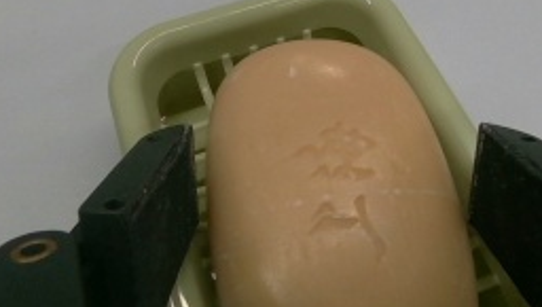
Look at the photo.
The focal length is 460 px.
the spot at pixel column 66, row 170 depth estimate - 0.149 m
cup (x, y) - not in this picture
the peach oval soap bar at pixel column 339, row 212 observed depth - 0.076 m
